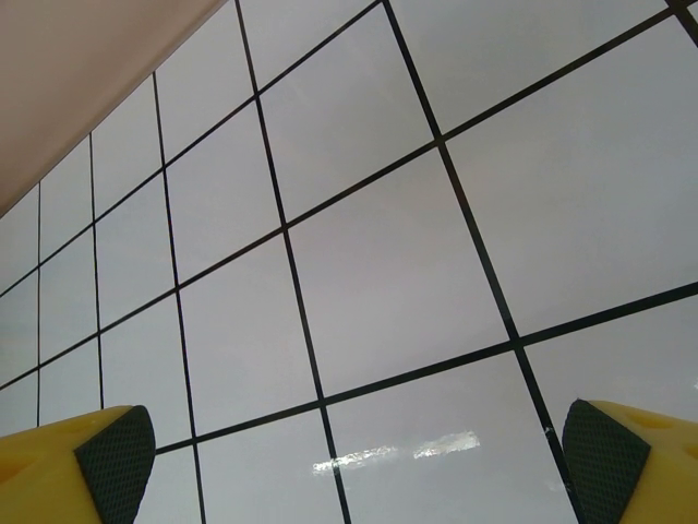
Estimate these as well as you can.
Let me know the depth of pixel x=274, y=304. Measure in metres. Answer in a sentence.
In camera coordinates, pixel x=274, y=304 has a depth of 0.245 m.
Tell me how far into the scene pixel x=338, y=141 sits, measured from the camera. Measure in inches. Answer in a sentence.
Pixel x=338, y=141 appears at a camera distance of 9.5 in.
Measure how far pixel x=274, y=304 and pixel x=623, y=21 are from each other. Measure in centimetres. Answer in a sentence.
Pixel x=623, y=21 lies at a distance from pixel x=274, y=304 of about 20.8 cm.
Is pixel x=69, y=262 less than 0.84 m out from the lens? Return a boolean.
true
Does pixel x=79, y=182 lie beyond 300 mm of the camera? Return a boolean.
true
